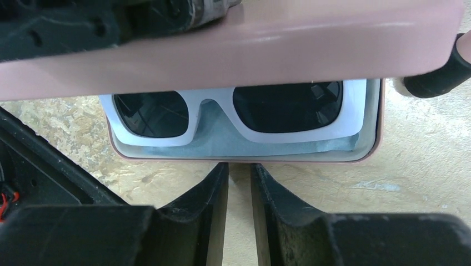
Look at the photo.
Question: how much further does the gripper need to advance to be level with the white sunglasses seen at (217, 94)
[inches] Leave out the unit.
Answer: 0.6

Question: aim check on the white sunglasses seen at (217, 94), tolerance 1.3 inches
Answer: No

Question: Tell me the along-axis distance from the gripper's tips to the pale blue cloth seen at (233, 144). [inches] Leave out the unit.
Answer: 0.6

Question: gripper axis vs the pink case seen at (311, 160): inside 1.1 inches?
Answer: No

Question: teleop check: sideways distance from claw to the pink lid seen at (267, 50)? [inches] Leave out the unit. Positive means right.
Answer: 0.3

